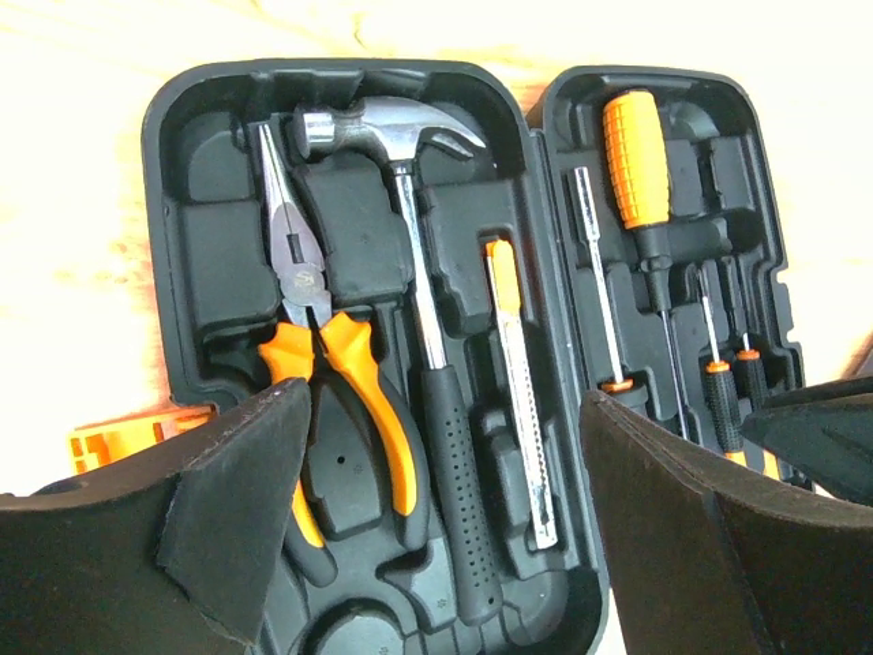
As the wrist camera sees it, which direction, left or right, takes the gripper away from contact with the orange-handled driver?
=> Left.
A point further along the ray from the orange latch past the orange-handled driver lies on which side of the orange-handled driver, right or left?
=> Right.
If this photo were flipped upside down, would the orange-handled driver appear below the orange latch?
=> Yes.
